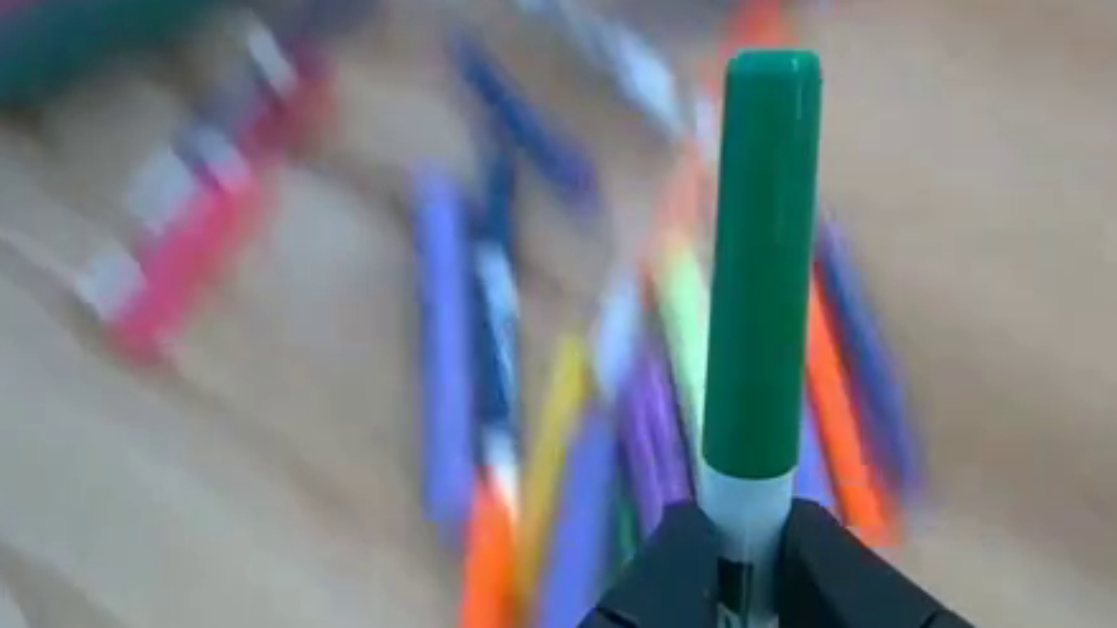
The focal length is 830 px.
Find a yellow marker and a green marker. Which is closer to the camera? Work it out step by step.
Yellow marker: pixel (568, 377), depth ≈ 26.3 cm
Green marker: pixel (772, 77), depth ≈ 8.1 cm
Comparison: 8.1 < 26.3
Closer to the camera: green marker
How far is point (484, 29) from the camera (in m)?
0.297
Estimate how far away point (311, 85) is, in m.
0.315
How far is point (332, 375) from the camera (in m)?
0.291
